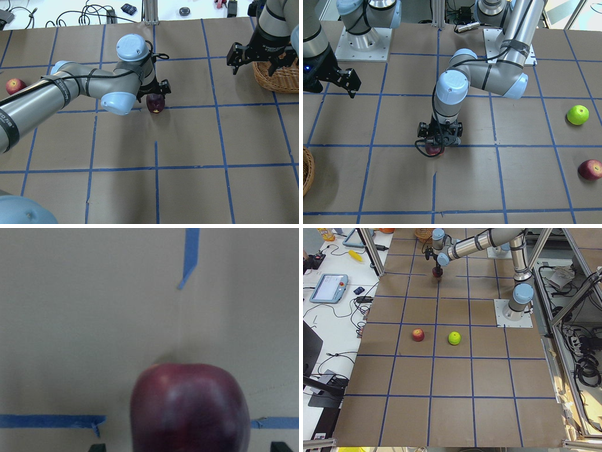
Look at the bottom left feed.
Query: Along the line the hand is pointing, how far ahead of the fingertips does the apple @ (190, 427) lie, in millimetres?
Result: Still 16 mm.
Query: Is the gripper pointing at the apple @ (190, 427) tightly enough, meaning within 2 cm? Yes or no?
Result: yes
